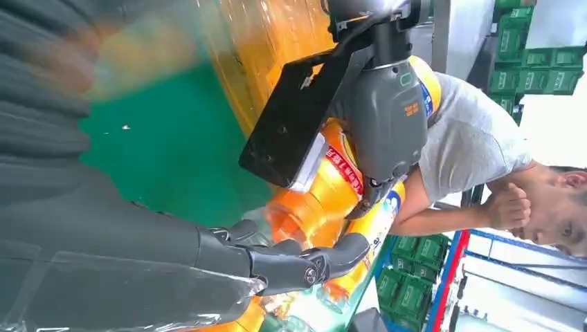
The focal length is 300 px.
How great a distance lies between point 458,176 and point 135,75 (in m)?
0.655

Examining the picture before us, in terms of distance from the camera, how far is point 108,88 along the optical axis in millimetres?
213

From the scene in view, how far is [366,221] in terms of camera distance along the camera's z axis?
50.8 cm

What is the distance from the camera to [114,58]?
0.213 metres

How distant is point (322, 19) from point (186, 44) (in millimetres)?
225

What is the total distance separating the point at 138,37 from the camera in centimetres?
22.3

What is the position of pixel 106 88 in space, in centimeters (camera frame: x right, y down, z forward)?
(-13.4, -5.7, 21.3)

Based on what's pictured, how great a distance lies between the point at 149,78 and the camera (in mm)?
236

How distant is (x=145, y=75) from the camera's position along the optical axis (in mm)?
233

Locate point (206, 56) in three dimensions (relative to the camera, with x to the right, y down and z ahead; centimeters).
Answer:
(-8.0, -10.3, 27.4)

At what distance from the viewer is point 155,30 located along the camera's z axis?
0.760 feet

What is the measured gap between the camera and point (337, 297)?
0.517 metres

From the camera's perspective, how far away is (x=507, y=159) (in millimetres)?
620

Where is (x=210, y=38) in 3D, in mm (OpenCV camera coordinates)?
(-76, -119, 273)
